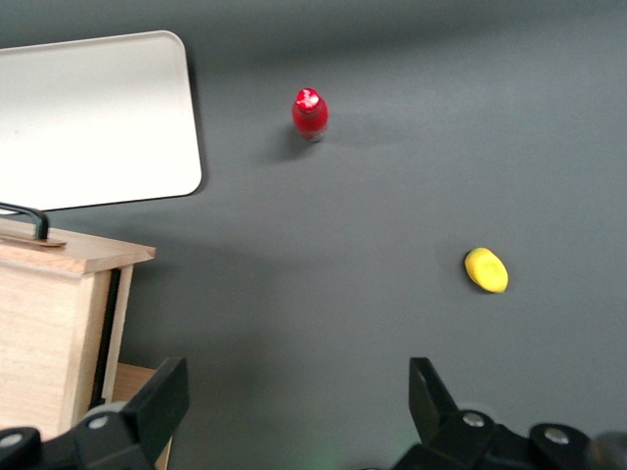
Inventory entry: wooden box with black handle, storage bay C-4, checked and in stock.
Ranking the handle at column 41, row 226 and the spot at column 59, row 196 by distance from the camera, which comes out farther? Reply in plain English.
the spot at column 59, row 196
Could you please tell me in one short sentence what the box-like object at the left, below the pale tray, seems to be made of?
It seems to be made of light-coloured wood.
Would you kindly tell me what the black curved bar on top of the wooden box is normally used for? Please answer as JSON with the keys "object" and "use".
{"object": "black curved handle", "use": "gripping to lift, pull or open something"}
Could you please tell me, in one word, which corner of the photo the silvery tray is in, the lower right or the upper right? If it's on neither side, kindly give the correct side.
Left
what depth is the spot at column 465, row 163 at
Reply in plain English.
Approximately 64.8 centimetres.
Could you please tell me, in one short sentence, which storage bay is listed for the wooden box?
The wooden box is listed in storage bay C-4.
